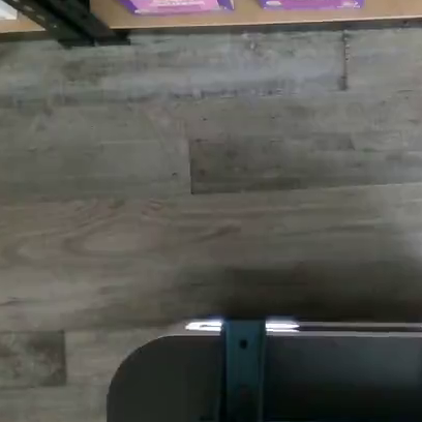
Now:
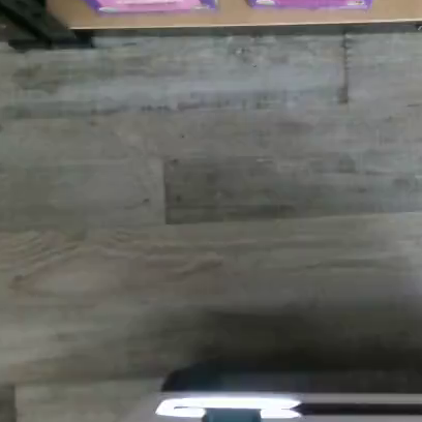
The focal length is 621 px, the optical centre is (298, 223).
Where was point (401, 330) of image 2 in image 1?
[393, 285]
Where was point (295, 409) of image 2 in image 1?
[294, 328]
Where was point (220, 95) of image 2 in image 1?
[237, 84]
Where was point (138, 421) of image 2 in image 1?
[172, 333]
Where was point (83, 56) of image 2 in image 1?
[120, 51]
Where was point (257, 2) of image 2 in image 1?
[266, 4]
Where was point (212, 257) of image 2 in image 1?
[231, 222]
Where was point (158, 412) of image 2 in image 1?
[188, 328]
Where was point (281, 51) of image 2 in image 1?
[289, 45]
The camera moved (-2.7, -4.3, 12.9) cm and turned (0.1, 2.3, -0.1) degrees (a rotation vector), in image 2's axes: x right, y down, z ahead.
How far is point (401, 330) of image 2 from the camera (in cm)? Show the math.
In image 1: (393, 285)
Lens distortion: small
With the camera's turn undone = (393, 285) rotated by (-0.1, -2.3, 0.1) degrees = (368, 286)
Disparity in y = 286 - 330 = -44 px
Pixels from centre = 286 - 223 = 63 px
Depth = (focal length · move down - pixels from centre · move ahead) / disparity = (621 · (-4.3) - 63 · 12.9) / (-44) = (-2670.3 - 812.7) / (-44) = -3483 / (-44) = 79.2 cm
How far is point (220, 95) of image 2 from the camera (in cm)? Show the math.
In image 1: (237, 84)
Lens distortion: small
With the camera's turn undone = (237, 84) rotated by (-0.1, -2.3, 0.1) degrees = (212, 84)
Disparity in y = 84 - 95 = -11 px
Pixels from centre = 84 - 223 = -139 px
Depth = (focal length · move down - pixels from centre · move ahead) / disparity = (621 · (-4.3) - (-139) · 12.9) / (-11) = (-2670.3 - (-1793.1)) / (-11) = -877.2 / (-11) = 79.7 cm
